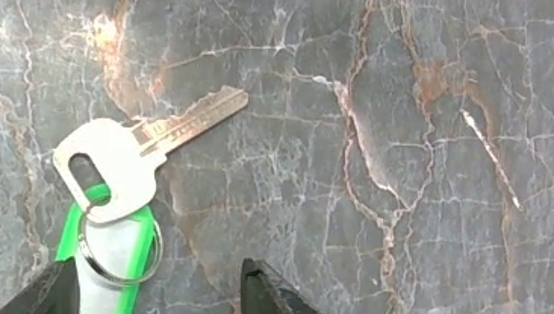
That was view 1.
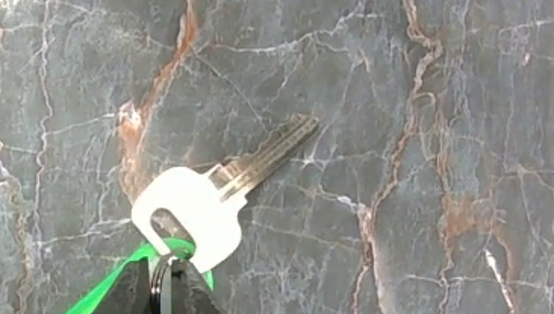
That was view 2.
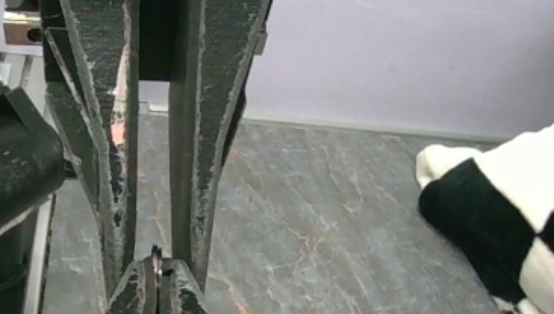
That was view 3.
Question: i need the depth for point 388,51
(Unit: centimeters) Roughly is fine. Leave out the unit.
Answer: 77

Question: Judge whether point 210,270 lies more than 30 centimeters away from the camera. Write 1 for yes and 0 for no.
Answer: 1

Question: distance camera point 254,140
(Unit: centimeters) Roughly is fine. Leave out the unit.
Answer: 68

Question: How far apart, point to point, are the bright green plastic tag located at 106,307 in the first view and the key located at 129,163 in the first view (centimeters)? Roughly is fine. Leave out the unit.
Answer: 4

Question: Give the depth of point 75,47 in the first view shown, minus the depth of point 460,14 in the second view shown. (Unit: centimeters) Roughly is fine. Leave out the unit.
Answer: -3

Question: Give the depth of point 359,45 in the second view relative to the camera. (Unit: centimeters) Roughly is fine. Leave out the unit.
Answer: 18

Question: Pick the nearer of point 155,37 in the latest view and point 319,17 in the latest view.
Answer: point 155,37 in the latest view

